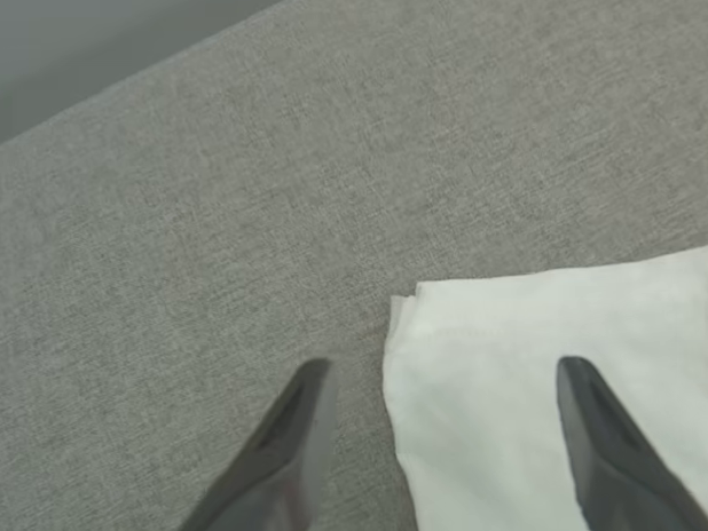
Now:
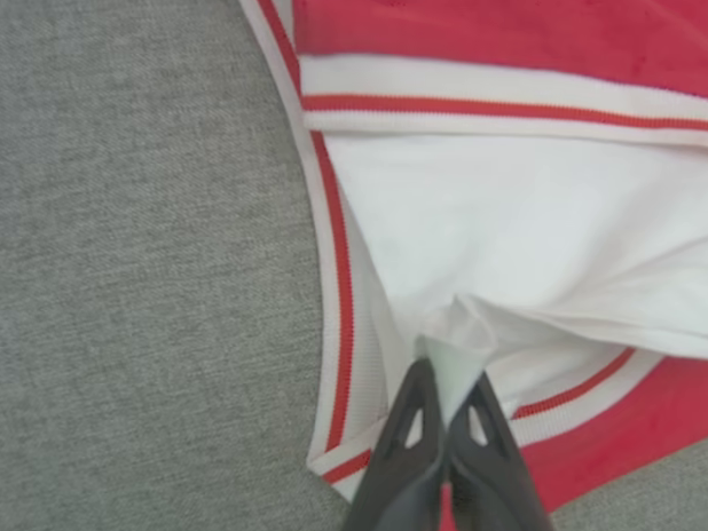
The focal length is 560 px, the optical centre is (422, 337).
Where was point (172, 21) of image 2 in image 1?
out of view
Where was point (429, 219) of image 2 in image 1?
out of view
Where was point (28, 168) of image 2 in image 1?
out of view
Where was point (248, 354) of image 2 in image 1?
out of view
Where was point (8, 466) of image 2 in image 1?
out of view
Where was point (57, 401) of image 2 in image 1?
out of view
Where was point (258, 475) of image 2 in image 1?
out of view
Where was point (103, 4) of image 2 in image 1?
out of view
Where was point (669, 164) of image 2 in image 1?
out of view
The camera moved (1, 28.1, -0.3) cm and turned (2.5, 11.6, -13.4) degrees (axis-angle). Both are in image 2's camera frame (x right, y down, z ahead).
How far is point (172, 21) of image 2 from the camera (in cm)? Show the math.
Match in image 1: out of view, so can't triangulate
Depth ~ 14.4 cm
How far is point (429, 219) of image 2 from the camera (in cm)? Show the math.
Match in image 1: out of view, so can't triangulate
Depth ~ 14.6 cm
